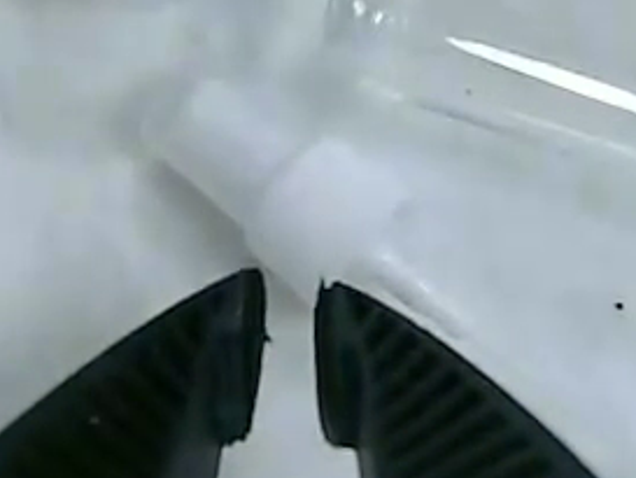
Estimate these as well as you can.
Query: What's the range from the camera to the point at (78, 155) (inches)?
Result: The point at (78, 155) sits about 7.1 in away.
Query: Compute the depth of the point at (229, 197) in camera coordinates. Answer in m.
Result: Depth: 0.174 m.
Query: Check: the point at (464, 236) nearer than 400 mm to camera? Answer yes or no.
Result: yes
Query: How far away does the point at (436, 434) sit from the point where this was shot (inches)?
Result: It's roughly 4.4 in from the lens.
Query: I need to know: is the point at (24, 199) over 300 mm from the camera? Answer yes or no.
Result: no
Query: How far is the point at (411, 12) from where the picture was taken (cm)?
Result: Roughly 19.0 cm.
